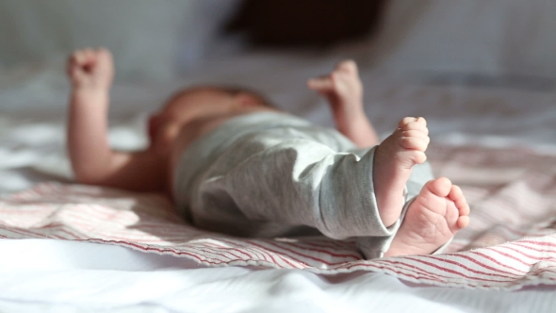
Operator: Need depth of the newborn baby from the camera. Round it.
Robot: Approx. 71 cm
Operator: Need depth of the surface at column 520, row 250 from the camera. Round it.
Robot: Approx. 67 cm
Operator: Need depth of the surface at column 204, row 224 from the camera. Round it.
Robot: Approx. 81 cm
